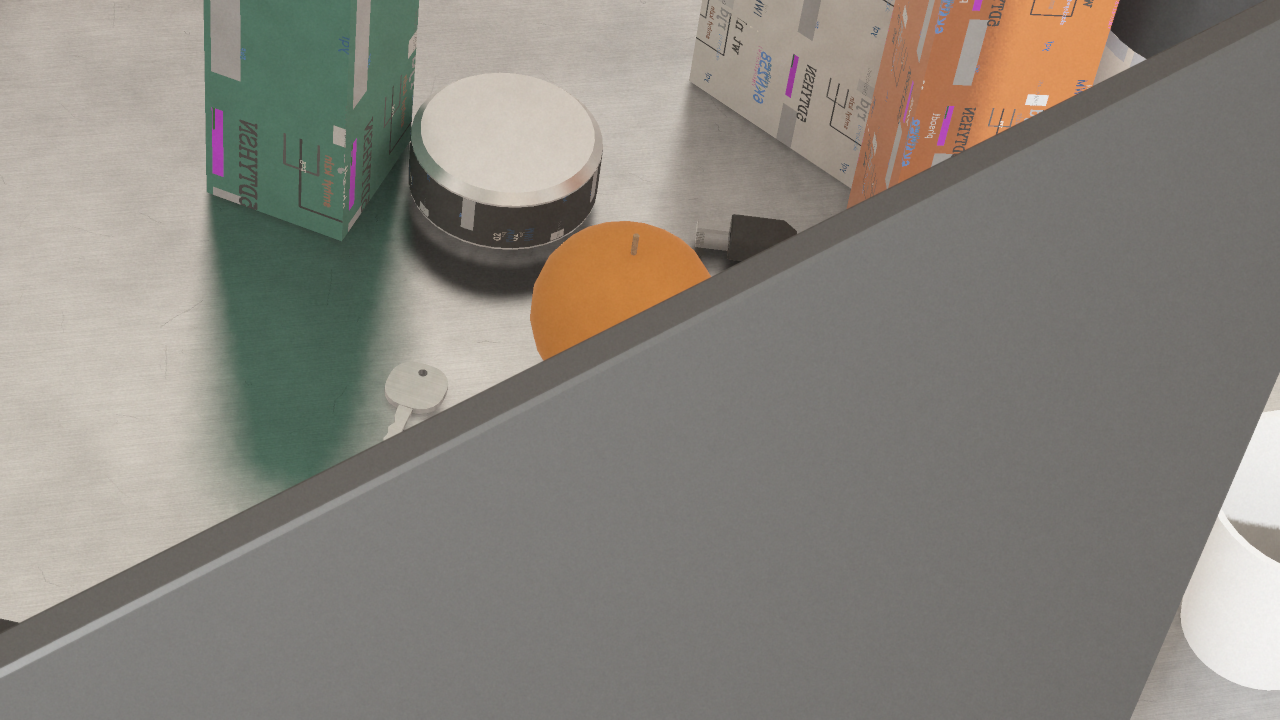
How far is the plug at x=742, y=235 from where the picture was taken?
1172mm
quick check: the key at x=414, y=392 or the spot at x=846, y=569 closer to cam?
the spot at x=846, y=569
From the camera's point of view, is the spot at x=258, y=167 or the spot at x=919, y=624 farther away?
the spot at x=258, y=167
What is the distance between the camera and the can at x=504, y=161?
1156mm
What depth does the camera see the spot at x=33, y=606 at?
1014mm
Can you estimate how far the plug at x=742, y=235 is from the key at x=414, y=392?
169mm
Checking: how far is the spot at x=463, y=632 from my camera right now?
519mm
